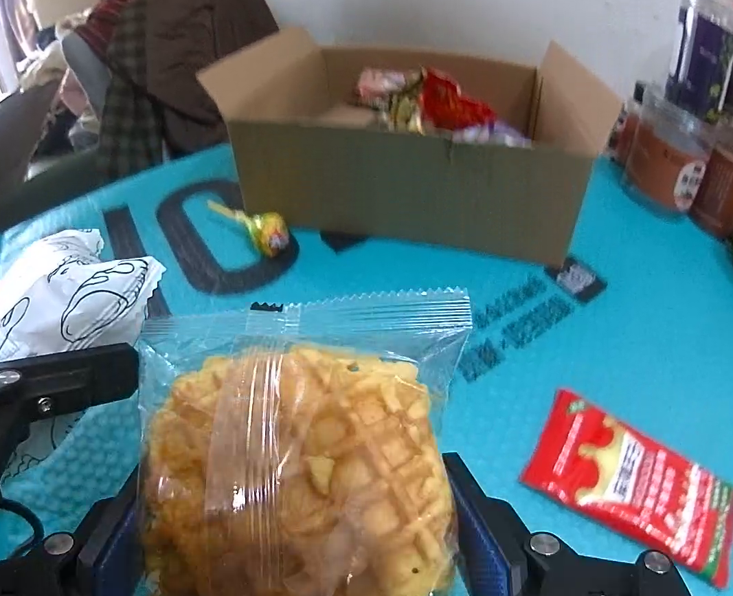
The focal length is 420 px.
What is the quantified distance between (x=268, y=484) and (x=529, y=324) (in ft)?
0.651

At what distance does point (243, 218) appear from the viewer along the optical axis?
285mm

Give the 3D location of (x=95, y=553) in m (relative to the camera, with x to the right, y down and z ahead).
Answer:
(-0.050, 0.048, 0.057)

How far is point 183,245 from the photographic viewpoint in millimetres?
293

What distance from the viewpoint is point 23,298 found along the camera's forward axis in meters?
0.090

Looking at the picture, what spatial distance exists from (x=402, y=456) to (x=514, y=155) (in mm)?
191

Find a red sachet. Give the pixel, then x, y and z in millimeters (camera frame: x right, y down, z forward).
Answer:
[633,483], at (130, 81, 156)

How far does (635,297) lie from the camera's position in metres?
0.258

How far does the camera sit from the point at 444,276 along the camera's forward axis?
0.266 m

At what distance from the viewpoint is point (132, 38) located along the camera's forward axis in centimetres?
61.4

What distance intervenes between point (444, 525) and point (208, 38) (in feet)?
3.029

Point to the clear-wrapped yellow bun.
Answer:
(296, 491)

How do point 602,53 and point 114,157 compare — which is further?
point 114,157

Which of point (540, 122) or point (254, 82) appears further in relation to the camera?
point (540, 122)

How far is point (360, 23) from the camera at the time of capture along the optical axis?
79.8 cm

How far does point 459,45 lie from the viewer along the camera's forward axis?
653mm

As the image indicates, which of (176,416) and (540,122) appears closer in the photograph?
(176,416)

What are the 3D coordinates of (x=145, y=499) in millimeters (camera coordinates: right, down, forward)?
(-49, 45, 78)

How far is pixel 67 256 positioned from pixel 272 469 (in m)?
0.087
